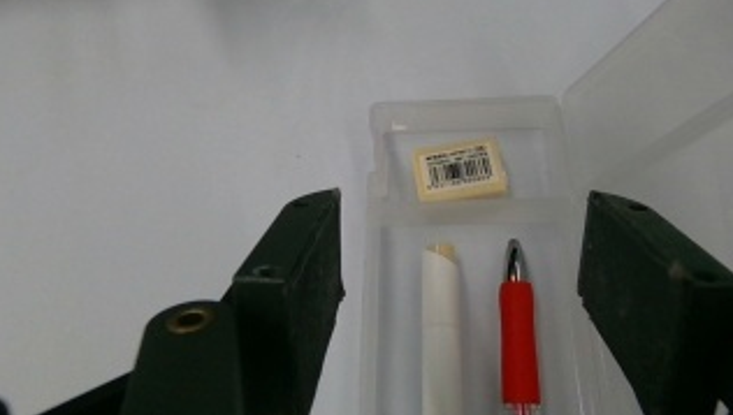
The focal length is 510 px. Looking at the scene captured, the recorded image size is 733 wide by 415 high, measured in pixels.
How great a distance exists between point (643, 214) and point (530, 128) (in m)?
0.124

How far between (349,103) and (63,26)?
154 mm

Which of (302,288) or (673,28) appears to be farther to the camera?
(673,28)

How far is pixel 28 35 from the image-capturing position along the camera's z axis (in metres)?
0.259

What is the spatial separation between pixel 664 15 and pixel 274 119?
151 millimetres

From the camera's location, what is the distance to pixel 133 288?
7.82 inches

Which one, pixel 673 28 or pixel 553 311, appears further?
pixel 553 311

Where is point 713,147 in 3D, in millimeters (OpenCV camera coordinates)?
(86, -15, 116)

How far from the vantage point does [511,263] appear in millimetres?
173

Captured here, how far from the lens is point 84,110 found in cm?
23.6

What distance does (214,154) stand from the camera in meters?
0.217

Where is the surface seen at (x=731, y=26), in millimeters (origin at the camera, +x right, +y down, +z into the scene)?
(89, -44, 113)

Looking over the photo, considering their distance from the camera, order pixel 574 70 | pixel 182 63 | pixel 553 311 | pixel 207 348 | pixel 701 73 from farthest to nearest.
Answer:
pixel 182 63 > pixel 574 70 > pixel 553 311 > pixel 701 73 > pixel 207 348

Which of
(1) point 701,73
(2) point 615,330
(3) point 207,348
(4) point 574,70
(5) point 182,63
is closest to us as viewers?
(3) point 207,348

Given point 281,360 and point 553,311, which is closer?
point 281,360

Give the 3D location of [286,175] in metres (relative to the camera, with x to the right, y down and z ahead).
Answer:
(-0.032, -0.013, 0.209)

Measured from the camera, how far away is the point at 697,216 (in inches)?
4.71

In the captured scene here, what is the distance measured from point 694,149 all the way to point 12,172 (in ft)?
0.843

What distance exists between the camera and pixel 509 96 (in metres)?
0.211

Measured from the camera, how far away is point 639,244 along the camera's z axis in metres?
0.077

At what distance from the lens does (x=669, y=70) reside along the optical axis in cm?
13.2
